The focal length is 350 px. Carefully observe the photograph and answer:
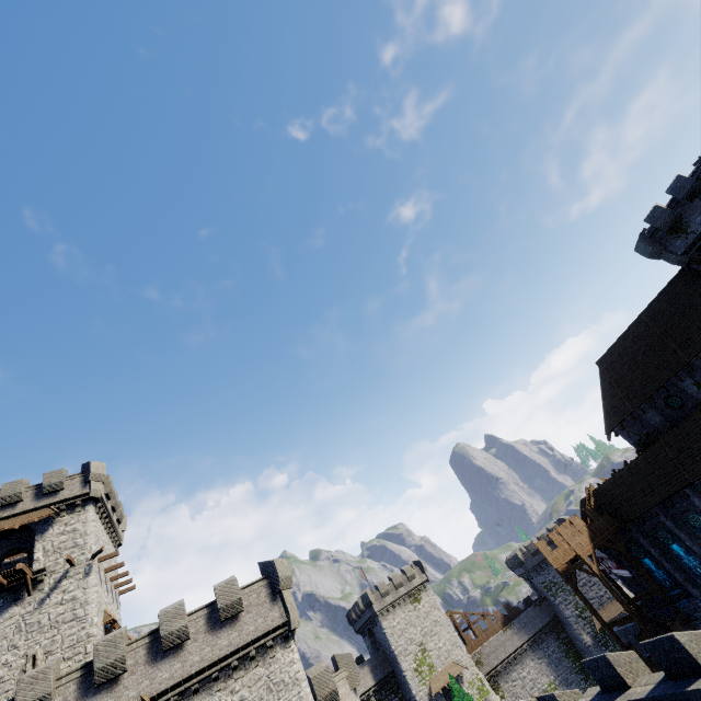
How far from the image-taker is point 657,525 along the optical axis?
93.1 feet

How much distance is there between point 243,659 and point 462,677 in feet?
142

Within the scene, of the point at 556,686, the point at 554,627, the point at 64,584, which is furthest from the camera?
the point at 554,627

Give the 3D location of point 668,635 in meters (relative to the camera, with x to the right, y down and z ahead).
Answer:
(9.52, 8.53, 10.48)

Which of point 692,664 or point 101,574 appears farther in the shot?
point 101,574

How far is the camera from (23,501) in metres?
27.5

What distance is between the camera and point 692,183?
24797mm

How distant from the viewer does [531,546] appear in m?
57.1

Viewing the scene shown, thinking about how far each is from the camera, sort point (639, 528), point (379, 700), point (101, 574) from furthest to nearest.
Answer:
1. point (379, 700)
2. point (639, 528)
3. point (101, 574)

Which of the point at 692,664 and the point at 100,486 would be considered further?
the point at 100,486

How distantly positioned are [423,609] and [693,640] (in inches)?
2014

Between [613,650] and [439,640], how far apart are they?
24.2 meters

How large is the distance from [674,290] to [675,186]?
8.61 meters

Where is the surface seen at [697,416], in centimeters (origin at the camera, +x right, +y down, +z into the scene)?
(2596, 496, 2625)

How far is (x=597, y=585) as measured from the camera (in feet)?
174

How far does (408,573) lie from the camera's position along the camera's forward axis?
178 ft

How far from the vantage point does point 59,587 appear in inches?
965

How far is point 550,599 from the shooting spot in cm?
5384

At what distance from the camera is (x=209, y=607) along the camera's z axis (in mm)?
20875

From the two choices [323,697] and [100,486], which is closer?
[323,697]

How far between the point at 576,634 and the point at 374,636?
29340 mm

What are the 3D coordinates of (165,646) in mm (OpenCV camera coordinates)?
(-9972, 16008, 18938)

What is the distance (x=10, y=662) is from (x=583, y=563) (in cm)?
3917
